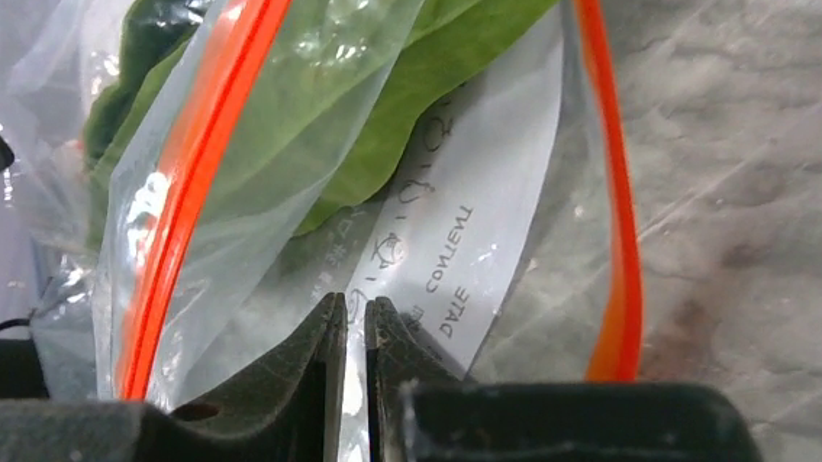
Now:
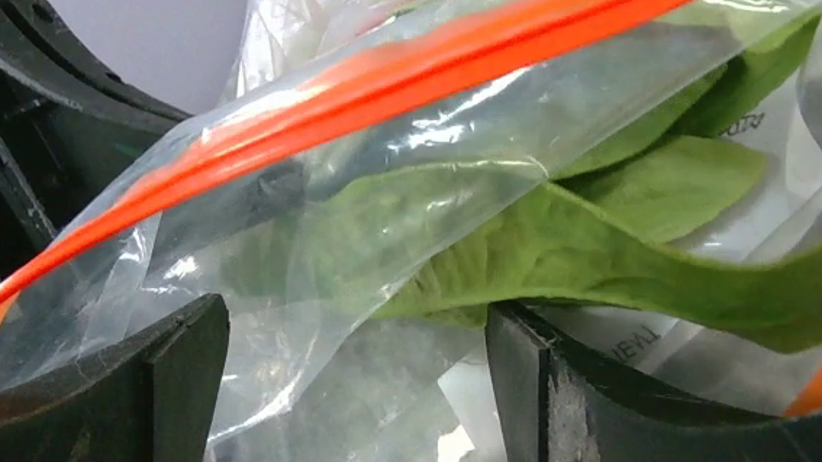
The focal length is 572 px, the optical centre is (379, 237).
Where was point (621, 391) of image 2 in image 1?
on the gripper
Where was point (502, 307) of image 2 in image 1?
on the gripper
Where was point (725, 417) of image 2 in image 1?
on the gripper
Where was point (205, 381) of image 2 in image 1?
on the gripper
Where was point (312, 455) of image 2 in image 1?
hidden
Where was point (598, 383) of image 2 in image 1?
on the gripper
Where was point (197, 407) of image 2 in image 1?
on the gripper
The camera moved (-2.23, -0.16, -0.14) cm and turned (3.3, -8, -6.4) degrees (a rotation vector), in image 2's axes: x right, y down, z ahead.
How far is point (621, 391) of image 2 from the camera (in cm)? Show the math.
Same point in image 1: it moves with the camera, so can't triangulate
Depth ≈ 8.2 cm
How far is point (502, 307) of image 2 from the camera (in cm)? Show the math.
Same point in image 1: it moves with the camera, so can't triangulate
Depth ≈ 13.3 cm
